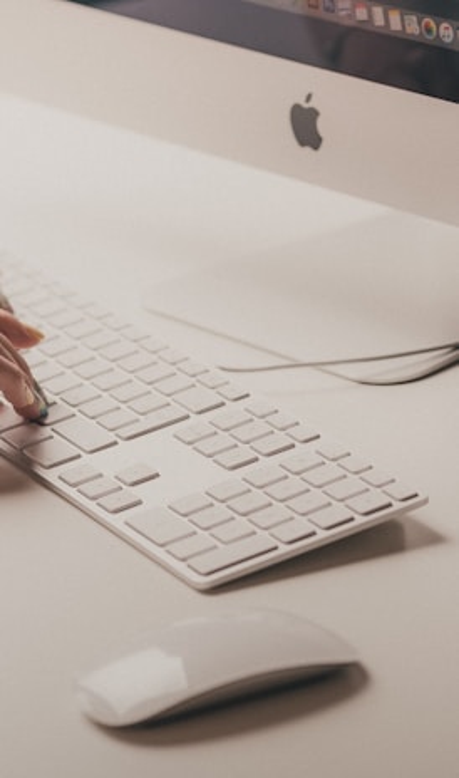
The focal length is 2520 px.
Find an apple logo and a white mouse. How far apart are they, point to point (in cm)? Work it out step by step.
Apple logo: at (305, 124), depth ≈ 124.3 cm
White mouse: at (208, 664), depth ≈ 91.6 cm
Difference across the image ≈ 23.5 cm
Depth difference = 124.3 − 91.6 = 32.7 cm
Total distance = √(difference across the image² + depth difference²) = √(23.5² + 32.7²) = 40.3 cm
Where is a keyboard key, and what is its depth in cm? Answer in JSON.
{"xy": [232, 554], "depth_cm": 100.5}
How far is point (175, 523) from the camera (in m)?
1.029
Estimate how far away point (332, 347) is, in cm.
122.3
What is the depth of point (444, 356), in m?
1.205
